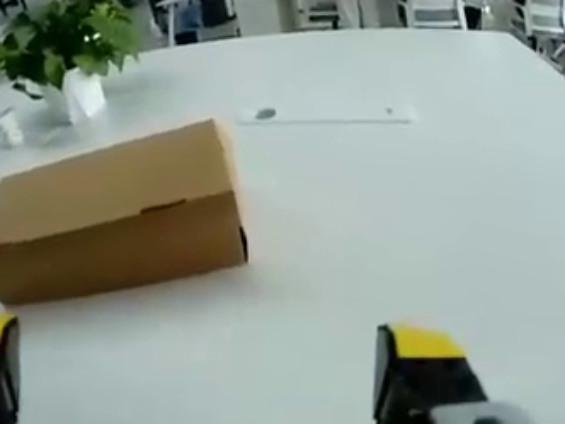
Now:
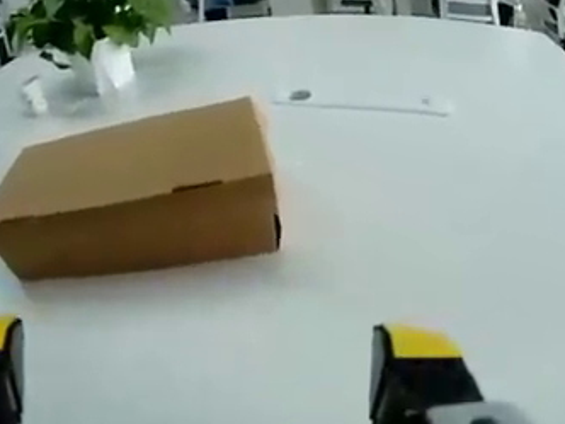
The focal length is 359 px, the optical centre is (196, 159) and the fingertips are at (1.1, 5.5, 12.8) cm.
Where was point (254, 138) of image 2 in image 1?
[217, 159]
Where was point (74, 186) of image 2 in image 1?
[50, 212]
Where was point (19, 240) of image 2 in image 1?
[0, 267]
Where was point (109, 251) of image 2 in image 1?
[86, 273]
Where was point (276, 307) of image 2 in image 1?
[248, 317]
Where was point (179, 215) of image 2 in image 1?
[149, 235]
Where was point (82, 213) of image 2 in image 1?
[59, 238]
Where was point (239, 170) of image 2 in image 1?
[203, 189]
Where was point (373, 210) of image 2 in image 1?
[339, 219]
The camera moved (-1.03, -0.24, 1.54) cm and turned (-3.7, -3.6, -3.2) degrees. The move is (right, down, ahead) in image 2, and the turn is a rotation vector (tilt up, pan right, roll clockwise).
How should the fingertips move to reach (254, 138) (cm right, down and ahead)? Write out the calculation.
Match in image 1: (217, 159)
Lens distortion: too large to triangulate
Depth ≈ 32.0 cm
Right of the camera = (x - centre x) · depth / focal length = (254 - 196) · 32.0 / 359 = 5.2 cm
Down from the camera = (y - centre y) · depth / focal length = (138 - 159) · 32.0 / 359 = -1.9 cm
From the fingertips = (right, down, depth) - fingertips = (5.2, -1.9, 32.0) - (1.1, 5.5, 12.8) = (4.1, -7.4, 19.2) cm
Between the fingers? no
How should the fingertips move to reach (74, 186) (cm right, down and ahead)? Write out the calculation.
Match in image 1: (50, 212)
Lens distortion: small
Without the rotation = (50, 212) rotated by (3.7, 3.6, 3.2) degrees = (75, 180)
Parallax in y = 180 - 186 = -6 px, too small to triangulate
Depth ≈ 32.6 cm
Right of the camera ≈ -11.6 cm
Down from the camera ≈ 2.6 cm
From the fingertips = (right, down, depth) - fingertips = (-11.6, 2.6, 32.6) - (1.1, 5.5, 12.8) = (-12.7, -2.9, 19.8) cm
Between the fingers? no
